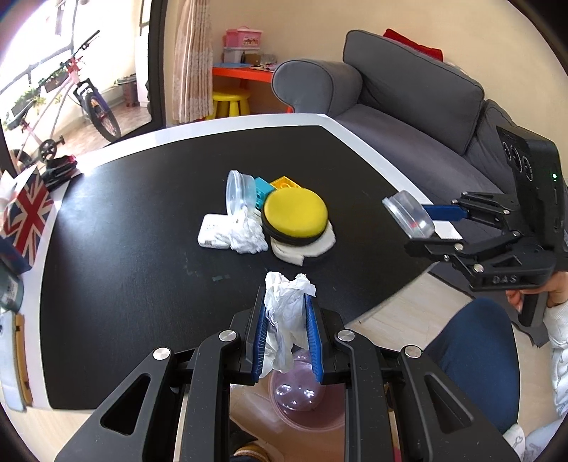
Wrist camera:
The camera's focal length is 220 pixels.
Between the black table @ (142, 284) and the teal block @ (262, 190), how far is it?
185 mm
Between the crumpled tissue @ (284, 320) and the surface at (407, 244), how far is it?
125 mm
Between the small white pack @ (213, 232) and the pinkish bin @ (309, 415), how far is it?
527 mm
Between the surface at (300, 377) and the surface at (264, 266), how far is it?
447 mm
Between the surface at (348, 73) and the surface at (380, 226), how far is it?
779 mm
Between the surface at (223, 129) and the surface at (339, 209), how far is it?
327 mm
